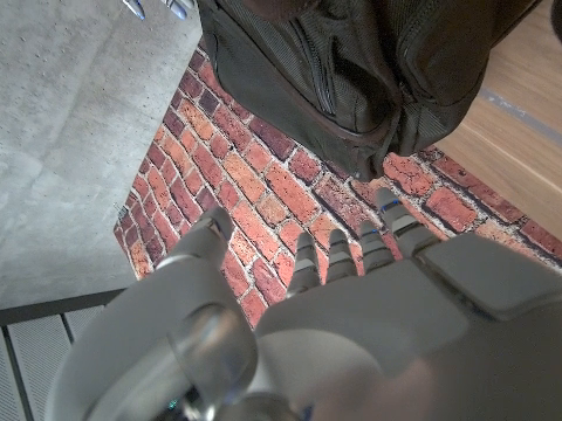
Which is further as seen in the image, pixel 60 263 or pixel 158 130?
pixel 60 263

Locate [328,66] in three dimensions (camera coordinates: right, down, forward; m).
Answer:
(0.030, -0.081, 0.160)

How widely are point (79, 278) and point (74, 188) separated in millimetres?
553

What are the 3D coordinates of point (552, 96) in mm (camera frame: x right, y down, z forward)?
(243, -94, 217)

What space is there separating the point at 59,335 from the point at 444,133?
1.702m

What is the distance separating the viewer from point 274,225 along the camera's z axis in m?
0.688

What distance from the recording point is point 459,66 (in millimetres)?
157

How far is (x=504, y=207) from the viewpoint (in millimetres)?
460

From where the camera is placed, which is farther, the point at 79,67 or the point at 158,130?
the point at 158,130

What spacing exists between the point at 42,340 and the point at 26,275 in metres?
0.284

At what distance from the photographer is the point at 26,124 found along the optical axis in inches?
34.41

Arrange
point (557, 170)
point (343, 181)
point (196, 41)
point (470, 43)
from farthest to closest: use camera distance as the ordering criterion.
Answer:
point (196, 41) → point (343, 181) → point (557, 170) → point (470, 43)

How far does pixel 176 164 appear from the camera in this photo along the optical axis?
960mm

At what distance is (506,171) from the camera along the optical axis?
1.258 ft

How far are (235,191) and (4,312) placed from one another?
125.8 centimetres

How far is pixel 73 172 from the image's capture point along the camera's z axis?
41.27 inches

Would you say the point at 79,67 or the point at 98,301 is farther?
the point at 98,301

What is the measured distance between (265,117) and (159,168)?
744mm

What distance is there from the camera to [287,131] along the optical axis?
1.301 ft

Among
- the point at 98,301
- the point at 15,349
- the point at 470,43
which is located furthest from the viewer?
the point at 98,301

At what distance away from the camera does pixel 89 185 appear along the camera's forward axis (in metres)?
1.117

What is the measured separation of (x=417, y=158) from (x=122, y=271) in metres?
1.641

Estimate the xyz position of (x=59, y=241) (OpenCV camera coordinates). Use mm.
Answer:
(-947, 125, 1199)
